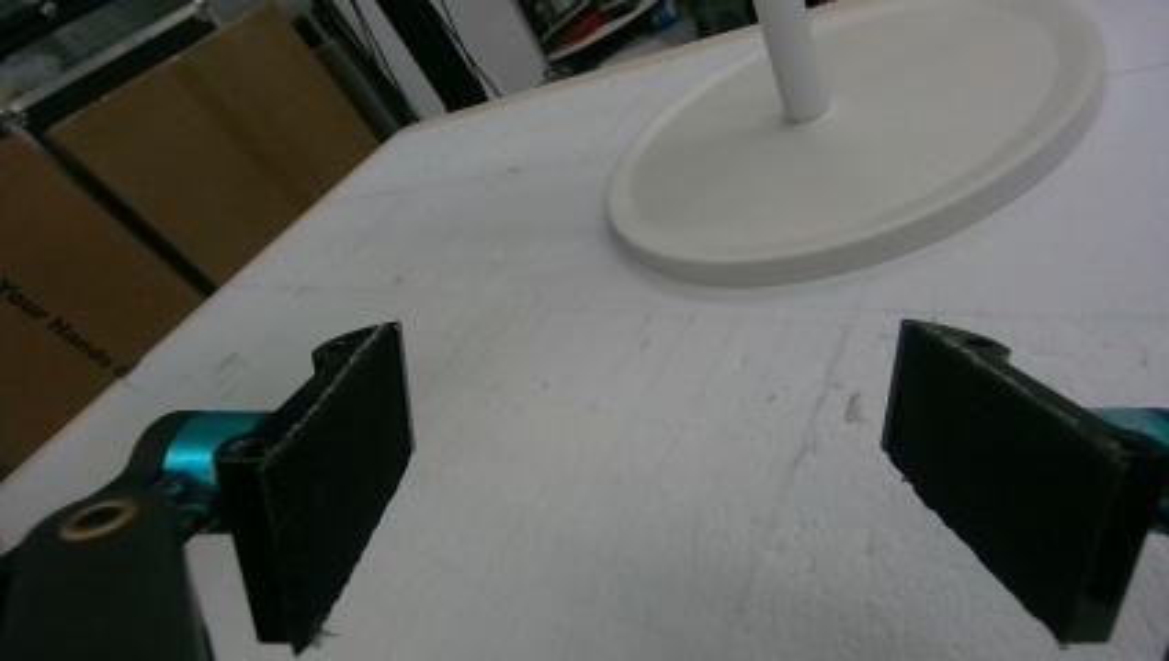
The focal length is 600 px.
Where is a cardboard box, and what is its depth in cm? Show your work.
Pixel: (224, 139)
Endpoints: (135, 208), (313, 55)
Apparent size = √((313 − 135)² + (208 − 55)²) = 235 px
Actual size ≈ 64.4 cm
Depth = focal length × actual size / apparent size = 600 × 64.4 / 235 = 164.4 cm
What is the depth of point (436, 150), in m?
0.586
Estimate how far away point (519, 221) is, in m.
0.371
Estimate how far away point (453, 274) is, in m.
0.361
